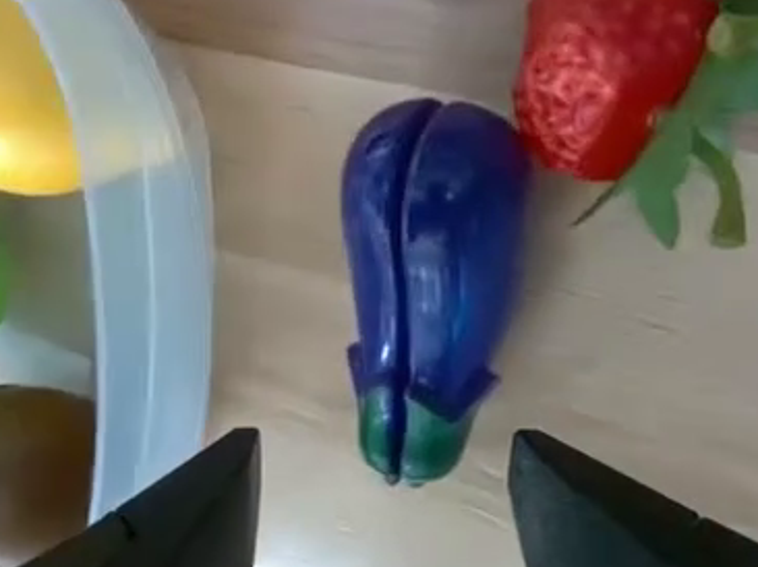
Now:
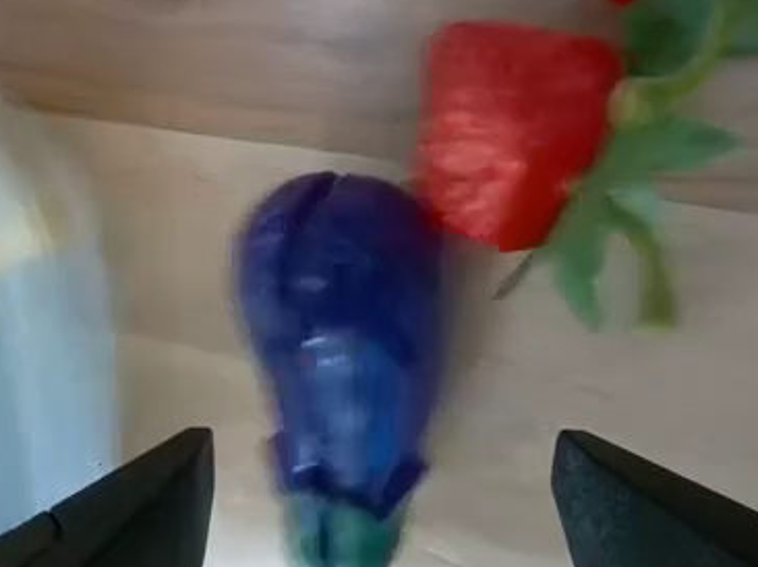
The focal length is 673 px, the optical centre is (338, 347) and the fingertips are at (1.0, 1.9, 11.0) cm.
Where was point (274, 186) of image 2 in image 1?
[379, 111]
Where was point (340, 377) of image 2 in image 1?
[429, 286]
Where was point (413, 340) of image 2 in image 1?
[495, 258]
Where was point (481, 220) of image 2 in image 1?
[575, 143]
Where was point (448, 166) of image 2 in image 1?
[550, 91]
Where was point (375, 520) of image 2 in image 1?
[445, 424]
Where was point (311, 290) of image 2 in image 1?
[413, 198]
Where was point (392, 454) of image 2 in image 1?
[468, 361]
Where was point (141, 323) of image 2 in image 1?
[236, 241]
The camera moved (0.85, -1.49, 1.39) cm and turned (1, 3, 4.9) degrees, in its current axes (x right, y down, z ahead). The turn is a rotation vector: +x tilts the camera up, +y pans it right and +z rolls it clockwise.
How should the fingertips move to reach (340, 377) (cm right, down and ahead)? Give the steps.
Match in image 1: (429, 286)
Lens distortion: small
Corrected for the turn = (429, 286) rotated by (-1, -3, -4.9) degrees = (388, 292)
Shift in y = 292 − 377 = -85 px
Pixels from centre = 292 − 347 = -55 px
Depth = (focal length × move down − pixels from centre × move ahead) ÷ shift = (673 × (-1.49) − (-55) × 1.39) ÷ (-85) = (-1002.77 − (-76.45)) ÷ (-85) = -926.32 ÷ (-85) = 10.9 cm
Right of the camera = (x − centre x) × depth ÷ focal length = (340 − 338) × 10.9 ÷ 673 = 0.0 cm
Down from the camera = (y − centre y) × depth ÷ focal length = (377 − 347) × 10.9 ÷ 673 = 0.5 cm
From the fingertips = (right, down, depth) − fingertips = (0.0, 0.5, 10.9) − (1.0, 1.9, 11.0) = (-1.0, -1.4, -0.1) cm
Would the fingertips close on that exact spot? maybe
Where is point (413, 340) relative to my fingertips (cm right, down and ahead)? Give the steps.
Match in image 1: (495, 258)
Lens distortion: small
Corrected for the turn = (495, 258) rotated by (-1, -3, -4.9) degrees = (450, 259)
Shift in y = 259 − 340 = -81 px
Pixels from centre = 259 − 347 = -88 px
Depth = (focal length × move down − pixels from centre × move ahead) ÷ shift = (673 × (-1.49) − (-88) × 1.39) ÷ (-81) = (-1002.77 − (-122.32)) ÷ (-81) = -880.45 ÷ (-81) = 10.9 cm
Right of the camera = (x − centre x) × depth ÷ focal length = (413 − 338) × 10.9 ÷ 673 = 1.2 cm
Down from the camera = (y − centre y) × depth ÷ focal length = (340 − 347) × 10.9 ÷ 673 = -0.1 cm
From the fingertips = (right, down, depth) − fingertips = (1.2, -0.1, 10.9) − (1.0, 1.9, 11.0) = (0.2, -2.0, -0.1) cm
Would the fingertips close on that exact spot? no
